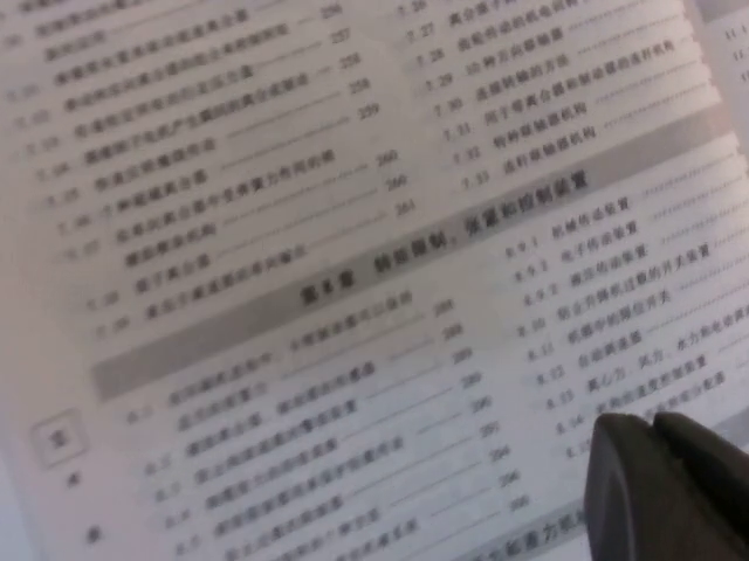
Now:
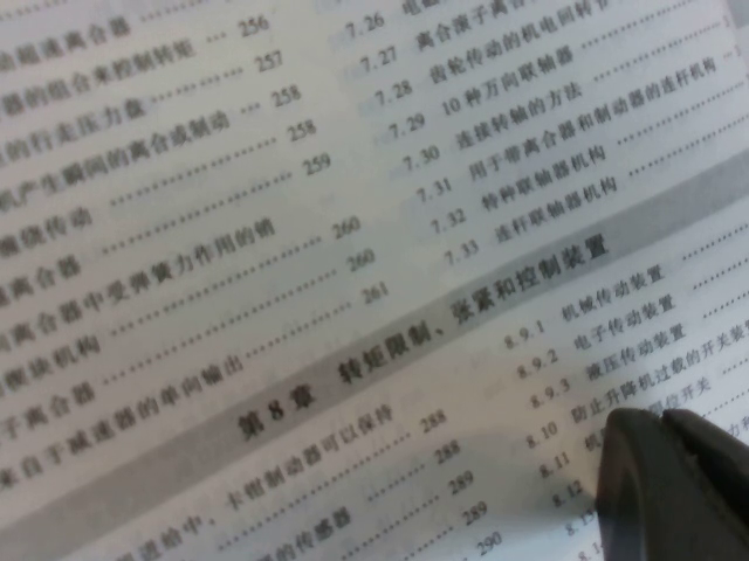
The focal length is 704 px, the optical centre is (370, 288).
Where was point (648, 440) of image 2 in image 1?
on the gripper
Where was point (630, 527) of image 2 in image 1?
on the gripper
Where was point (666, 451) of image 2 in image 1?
on the gripper
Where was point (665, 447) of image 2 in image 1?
on the gripper
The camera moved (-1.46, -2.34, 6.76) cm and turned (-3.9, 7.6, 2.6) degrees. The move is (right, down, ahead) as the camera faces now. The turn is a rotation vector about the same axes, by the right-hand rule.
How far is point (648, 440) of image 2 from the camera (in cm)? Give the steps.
Same point in image 1: it moves with the camera, so can't triangulate
Depth by eye ≈ 9.9 cm
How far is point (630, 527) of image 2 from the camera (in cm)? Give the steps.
Same point in image 1: it moves with the camera, so can't triangulate
Depth by eye ≈ 9.4 cm
